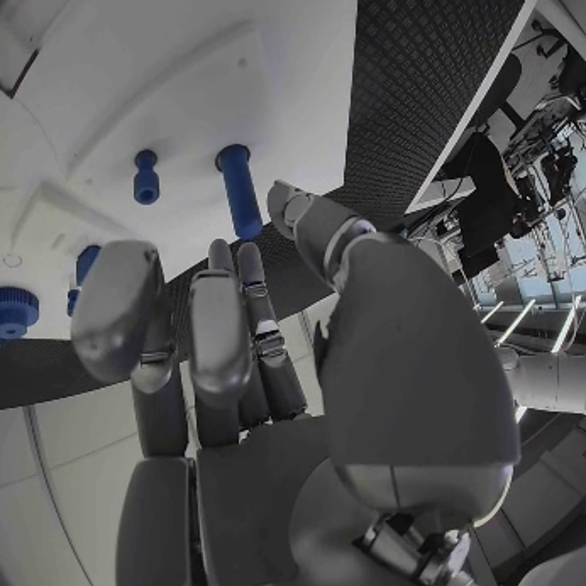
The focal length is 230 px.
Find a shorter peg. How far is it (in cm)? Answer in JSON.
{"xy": [144, 175], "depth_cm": 8.8}
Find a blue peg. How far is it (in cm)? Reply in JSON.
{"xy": [237, 190], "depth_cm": 11.8}
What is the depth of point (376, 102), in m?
0.151
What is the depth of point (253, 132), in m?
0.123
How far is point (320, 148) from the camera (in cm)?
16.9
